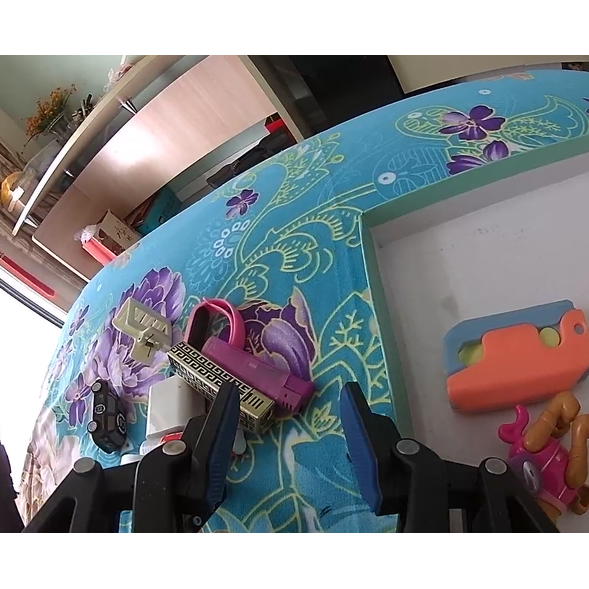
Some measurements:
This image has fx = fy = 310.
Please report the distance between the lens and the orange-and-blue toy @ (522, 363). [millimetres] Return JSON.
{"estimate_mm": 91}
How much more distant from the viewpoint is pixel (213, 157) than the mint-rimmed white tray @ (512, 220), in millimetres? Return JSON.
{"estimate_mm": 1325}
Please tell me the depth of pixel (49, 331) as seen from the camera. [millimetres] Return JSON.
{"estimate_mm": 1287}
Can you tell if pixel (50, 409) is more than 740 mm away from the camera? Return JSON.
{"estimate": false}
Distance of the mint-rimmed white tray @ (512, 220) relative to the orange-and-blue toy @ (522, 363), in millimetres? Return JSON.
{"estimate_mm": 101}
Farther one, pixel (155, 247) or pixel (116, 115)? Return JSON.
{"estimate": "pixel (116, 115)"}
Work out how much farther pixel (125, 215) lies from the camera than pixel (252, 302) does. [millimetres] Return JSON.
{"estimate_mm": 1272}
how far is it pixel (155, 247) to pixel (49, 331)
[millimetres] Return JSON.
{"estimate_mm": 1507}
